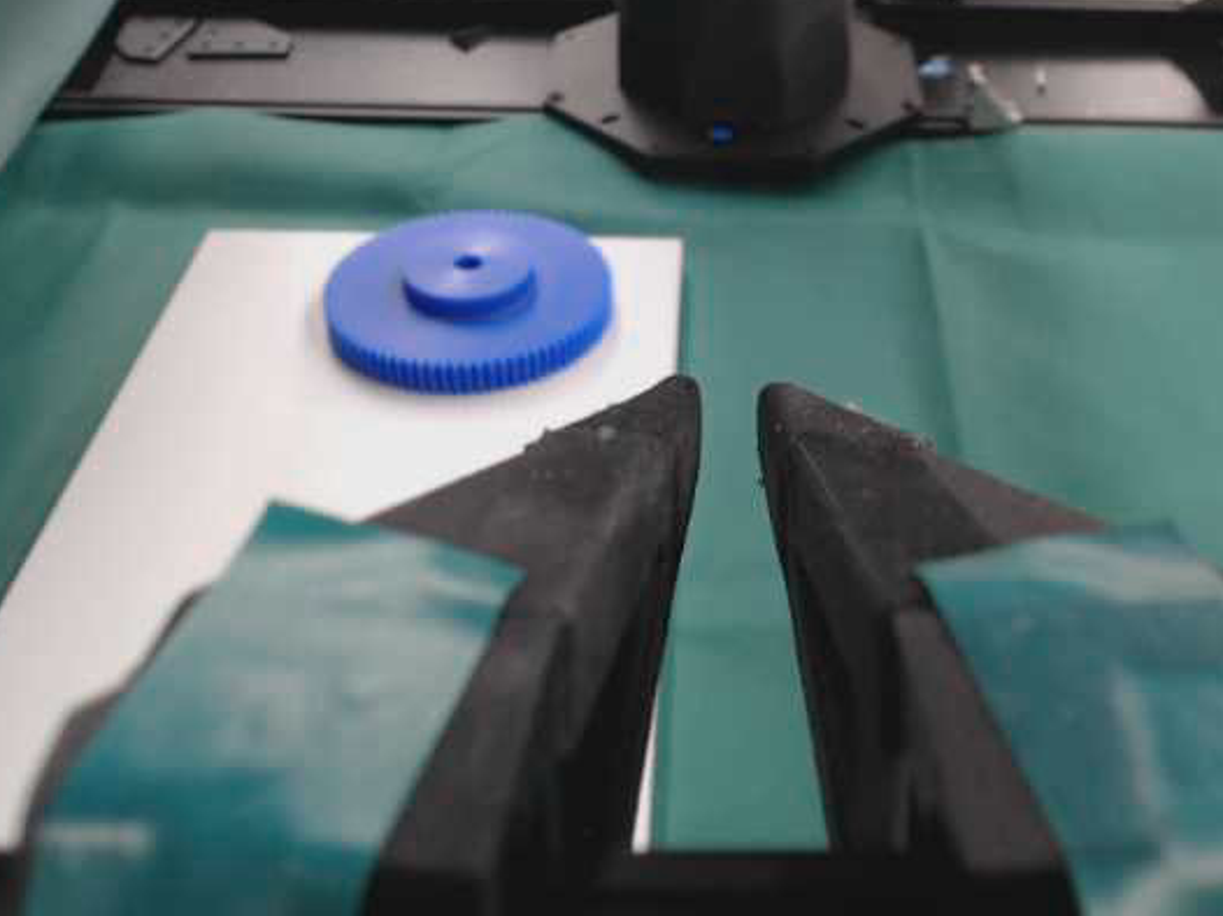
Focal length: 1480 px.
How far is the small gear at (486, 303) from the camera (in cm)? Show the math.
Physical size ≈ 12.2 cm
Opposite edges: (324, 303), (610, 303)
Apparent size = 610 − 324 = 286 px
Depth = focal length × physical size / apparent size = 1480 × 12.2 / 286 = 63.1 cm
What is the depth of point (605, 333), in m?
0.642
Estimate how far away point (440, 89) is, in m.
0.873
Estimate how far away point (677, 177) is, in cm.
76.7
